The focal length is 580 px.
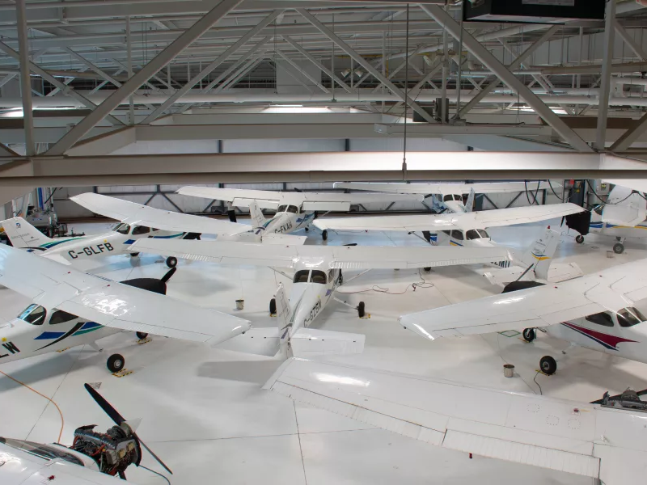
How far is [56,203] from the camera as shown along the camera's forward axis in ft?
93.6

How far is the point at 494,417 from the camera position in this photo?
7.03m

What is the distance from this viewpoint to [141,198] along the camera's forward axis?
2960 cm

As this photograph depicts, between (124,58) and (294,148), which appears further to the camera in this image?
(294,148)

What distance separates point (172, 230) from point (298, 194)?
6.09m

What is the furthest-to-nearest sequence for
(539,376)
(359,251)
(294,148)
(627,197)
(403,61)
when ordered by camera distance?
(294,148), (627,197), (403,61), (359,251), (539,376)

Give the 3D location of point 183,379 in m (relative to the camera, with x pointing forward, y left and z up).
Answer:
(11.58, 2.74, -2.69)

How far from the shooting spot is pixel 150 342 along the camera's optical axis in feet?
43.7

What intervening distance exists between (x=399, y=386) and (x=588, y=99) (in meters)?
8.09

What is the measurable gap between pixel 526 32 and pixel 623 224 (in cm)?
1009

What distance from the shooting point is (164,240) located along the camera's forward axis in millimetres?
15234

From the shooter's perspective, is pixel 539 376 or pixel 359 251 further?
pixel 359 251

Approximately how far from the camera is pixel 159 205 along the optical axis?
29.4 m

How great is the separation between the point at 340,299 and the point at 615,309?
756 centimetres

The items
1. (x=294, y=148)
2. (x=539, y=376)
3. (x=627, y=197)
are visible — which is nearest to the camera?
(x=539, y=376)

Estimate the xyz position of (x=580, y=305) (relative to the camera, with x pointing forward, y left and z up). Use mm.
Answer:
(10456, -4716, -1166)

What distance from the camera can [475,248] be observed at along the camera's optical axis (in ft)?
46.7

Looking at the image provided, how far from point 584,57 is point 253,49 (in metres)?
7.96

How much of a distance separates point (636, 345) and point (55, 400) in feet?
34.9

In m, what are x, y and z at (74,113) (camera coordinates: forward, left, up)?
(9.77, 4.08, 2.11)

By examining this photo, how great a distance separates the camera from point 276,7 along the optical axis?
6.41 metres

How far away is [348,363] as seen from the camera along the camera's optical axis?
38.7 feet

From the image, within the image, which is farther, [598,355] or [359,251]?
[359,251]
